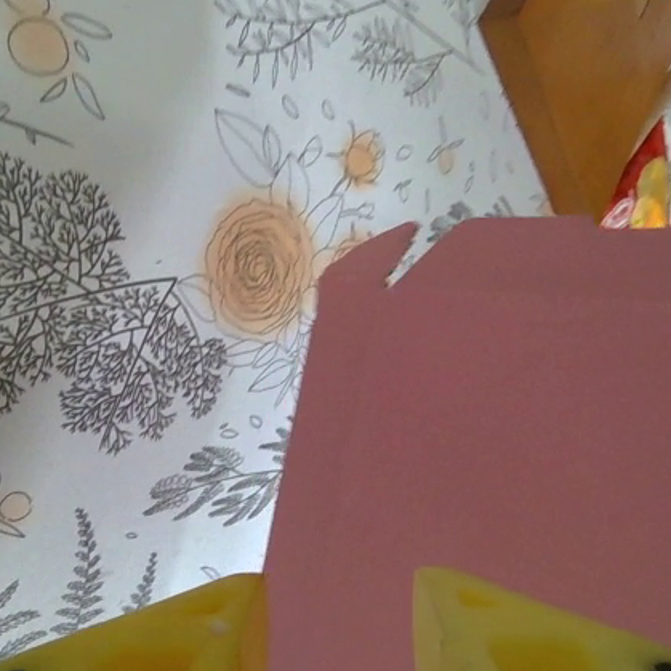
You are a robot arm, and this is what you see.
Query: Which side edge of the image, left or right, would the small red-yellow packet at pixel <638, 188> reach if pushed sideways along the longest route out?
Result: left
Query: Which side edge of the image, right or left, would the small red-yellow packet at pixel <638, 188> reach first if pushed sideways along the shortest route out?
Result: right
